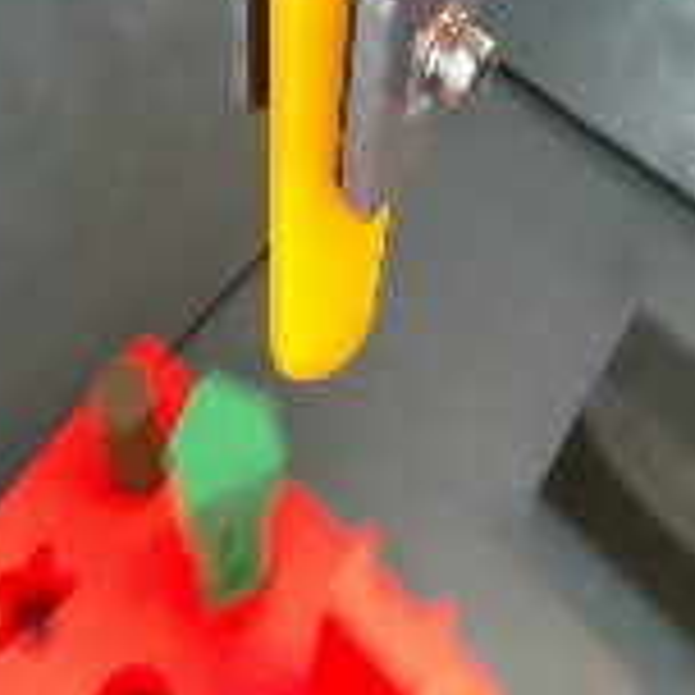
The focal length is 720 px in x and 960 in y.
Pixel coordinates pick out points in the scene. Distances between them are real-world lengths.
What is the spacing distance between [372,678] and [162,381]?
7.45 inches

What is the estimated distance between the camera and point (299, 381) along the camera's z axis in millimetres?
455

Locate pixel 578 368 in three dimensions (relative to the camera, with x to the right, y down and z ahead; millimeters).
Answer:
(148, 9, 479)

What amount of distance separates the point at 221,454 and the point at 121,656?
0.380 ft

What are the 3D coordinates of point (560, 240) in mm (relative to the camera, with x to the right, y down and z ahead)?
(151, -58, 524)

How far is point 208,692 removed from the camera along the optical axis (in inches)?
12.86

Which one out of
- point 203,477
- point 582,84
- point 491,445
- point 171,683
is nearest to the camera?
point 203,477

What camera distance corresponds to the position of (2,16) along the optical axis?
0.368 metres

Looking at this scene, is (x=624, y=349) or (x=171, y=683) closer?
(x=171, y=683)

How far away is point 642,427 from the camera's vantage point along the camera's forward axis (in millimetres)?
456

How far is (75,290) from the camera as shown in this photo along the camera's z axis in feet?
1.333

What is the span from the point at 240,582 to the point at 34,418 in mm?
152

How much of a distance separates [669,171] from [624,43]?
8.1 cm

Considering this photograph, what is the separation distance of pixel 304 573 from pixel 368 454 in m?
0.098

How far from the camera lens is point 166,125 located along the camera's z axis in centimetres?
43.5

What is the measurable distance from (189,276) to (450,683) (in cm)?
23.7

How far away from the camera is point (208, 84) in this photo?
0.451 m

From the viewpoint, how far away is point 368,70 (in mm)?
118

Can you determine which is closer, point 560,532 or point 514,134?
point 560,532

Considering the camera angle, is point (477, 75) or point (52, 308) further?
point (52, 308)

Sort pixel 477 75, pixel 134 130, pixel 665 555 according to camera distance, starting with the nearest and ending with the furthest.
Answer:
pixel 477 75 < pixel 665 555 < pixel 134 130

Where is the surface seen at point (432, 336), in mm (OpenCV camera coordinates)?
(55, -6, 479)

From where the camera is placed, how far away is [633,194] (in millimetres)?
549
